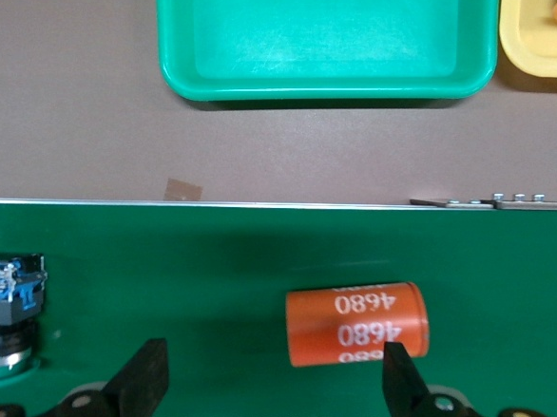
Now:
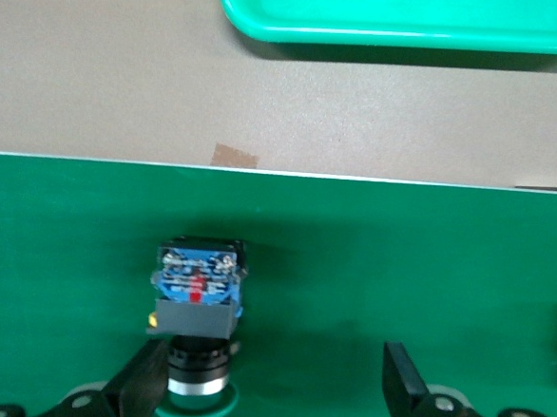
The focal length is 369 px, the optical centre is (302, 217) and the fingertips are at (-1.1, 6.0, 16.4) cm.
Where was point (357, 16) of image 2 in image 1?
[272, 73]
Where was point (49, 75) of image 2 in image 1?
[33, 132]
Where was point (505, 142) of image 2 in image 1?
[398, 164]
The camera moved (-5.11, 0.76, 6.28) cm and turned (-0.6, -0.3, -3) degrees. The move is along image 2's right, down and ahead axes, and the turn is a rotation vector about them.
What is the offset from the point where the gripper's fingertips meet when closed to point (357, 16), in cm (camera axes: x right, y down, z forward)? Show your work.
Same point in image 1: (272, 73)
Lens distortion: small
With the camera's turn undone = (272, 73) rotated by (0.6, 0.3, 3) degrees = (282, 67)
Parallax in x = 282 - 357 = -75 px
Pixels from centre = 282 - 302 = -20 px
Depth = (focal length * move right - pixels from centre * move ahead) / parallax = (369 * (-5.11) - (-20) * 6.28) / (-75) = (-1885.59 - (-125.6)) / (-75) = -1759.99 / (-75) = 23.5 cm
Right of the camera = (x - centre x) * depth / focal length = (357 - 302) * 23.5 / 369 = 3.5 cm
Down from the camera = (y - centre y) * depth / focal length = (16 - 217) * 23.5 / 369 = -12.8 cm
Offset = (right, down, depth) - fingertips = (3.5, -12.8, 23.5) - (-1.1, 6.0, 16.4) = (4.6, -18.8, 7.1) cm
Would the fingertips close on that exact spot? no
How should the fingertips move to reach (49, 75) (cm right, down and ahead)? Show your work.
Same point in image 1: (33, 132)
Lens distortion: small
With the camera's turn undone = (33, 132) rotated by (0.6, 0.3, 3) degrees = (40, 114)
Parallax in y = 114 - 75 = 39 px
Pixels from centre = 114 - 217 = -103 px
Depth = (focal length * move down - pixels from centre * move ahead) / parallax = (369 * 0.76 - (-103) * 6.28) / 39 = (280.44 - (-646.84)) / 39 = 927.28 / 39 = 23.8 cm
Right of the camera: about -16.5 cm
Down from the camera: about -9.3 cm
Offset = (right, down, depth) - fingertips = (-16.5, -9.3, 23.8) - (-1.1, 6.0, 16.4) = (-15.4, -15.3, 7.4) cm
Would the fingertips close on that exact spot? no
